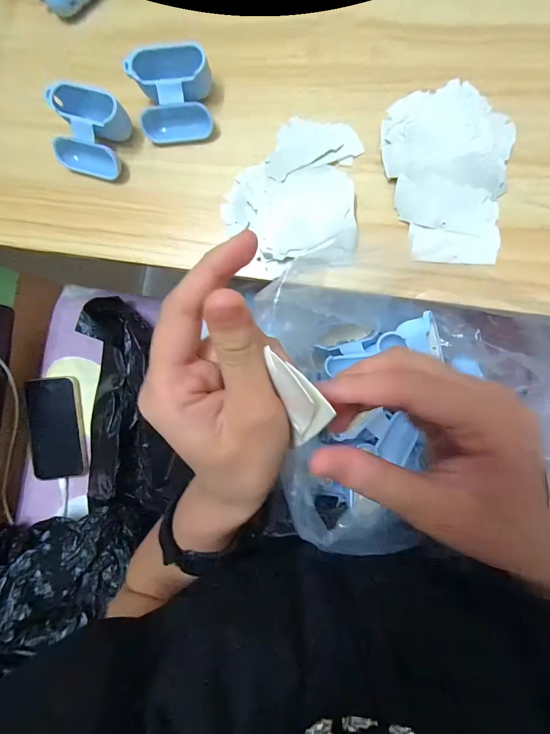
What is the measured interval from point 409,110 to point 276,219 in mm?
137

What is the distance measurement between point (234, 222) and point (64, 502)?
47.2cm

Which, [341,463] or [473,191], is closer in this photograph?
[341,463]

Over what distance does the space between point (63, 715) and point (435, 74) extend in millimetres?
522

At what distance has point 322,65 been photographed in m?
0.35

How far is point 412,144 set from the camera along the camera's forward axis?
0.888 ft

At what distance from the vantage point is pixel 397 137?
27.4 centimetres

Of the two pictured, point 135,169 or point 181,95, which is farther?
point 135,169

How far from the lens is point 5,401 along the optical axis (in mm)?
463

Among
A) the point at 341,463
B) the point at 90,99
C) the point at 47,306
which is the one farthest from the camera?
the point at 47,306

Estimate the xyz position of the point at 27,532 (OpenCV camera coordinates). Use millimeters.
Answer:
(-345, 230, 461)

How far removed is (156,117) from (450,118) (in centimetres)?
24.7

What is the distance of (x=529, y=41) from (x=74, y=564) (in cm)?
73.5

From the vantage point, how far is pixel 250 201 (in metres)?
0.29

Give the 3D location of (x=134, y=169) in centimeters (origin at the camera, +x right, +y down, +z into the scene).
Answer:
(-13.5, -19.0, 32.0)

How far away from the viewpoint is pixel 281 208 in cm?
28.4

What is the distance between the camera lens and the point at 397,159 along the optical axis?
276mm

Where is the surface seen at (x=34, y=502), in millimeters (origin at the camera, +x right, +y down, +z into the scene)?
(-352, 198, 485)

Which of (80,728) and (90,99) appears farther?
(90,99)

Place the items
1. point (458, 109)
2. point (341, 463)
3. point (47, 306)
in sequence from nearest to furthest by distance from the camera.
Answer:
point (341, 463)
point (458, 109)
point (47, 306)

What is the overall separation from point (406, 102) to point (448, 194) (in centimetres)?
8.3

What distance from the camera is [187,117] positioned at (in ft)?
0.96

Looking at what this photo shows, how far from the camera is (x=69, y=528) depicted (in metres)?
0.42
